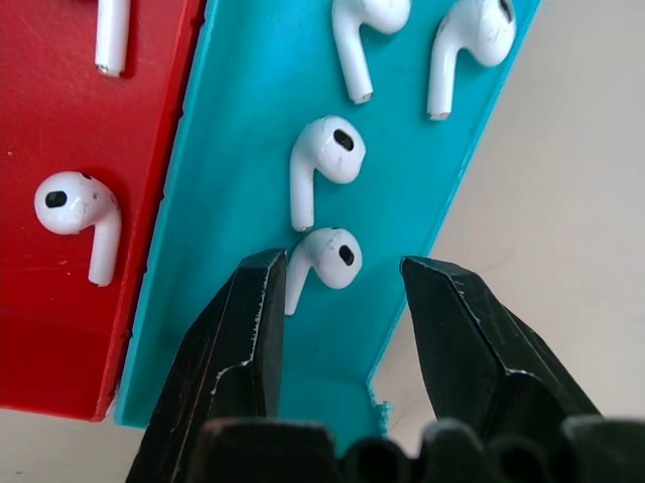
Q1. Looking at this photo, what's the depth of the teal tray at column 422, row 191? Answer in inches. Leave out the unit.
A1. 4.2

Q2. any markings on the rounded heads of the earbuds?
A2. Yes, several of them show a dark oval patch on the white plastic.

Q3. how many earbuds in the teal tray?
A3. Four in view

Q4. When you look at this photo, can you tell me which of the two, point column 447, row 237 or point column 182, row 186, is positioned farther away from the camera that took it?
A4. point column 447, row 237

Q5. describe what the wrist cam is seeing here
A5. Two open trays, one red and one teal, sit side by side on a pale surface with white wireless earbuds lying in them. Two black gripper fingers reach in from the bottom of the frame, on either side of the lower part of the teal tray.

Q6. Please report the distance between the lens and point column 229, row 162. Answer in inches. Leave out the unit.
A6. 3.9

